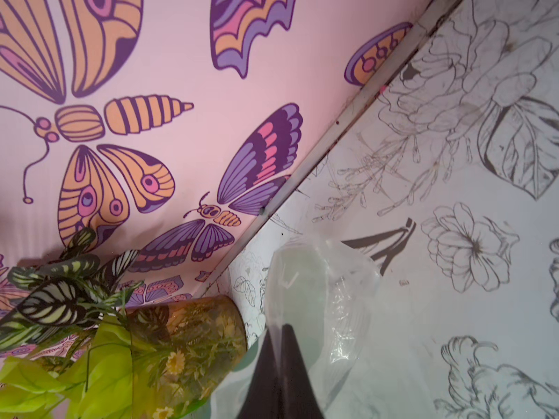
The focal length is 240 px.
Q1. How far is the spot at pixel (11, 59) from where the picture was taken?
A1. It's about 158 millimeters away.

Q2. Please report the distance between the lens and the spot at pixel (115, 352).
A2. Roughly 276 millimeters.

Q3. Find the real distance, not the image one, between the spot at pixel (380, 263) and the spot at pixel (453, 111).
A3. My estimate is 142 millimeters.

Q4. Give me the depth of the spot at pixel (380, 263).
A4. Roughly 237 millimeters.

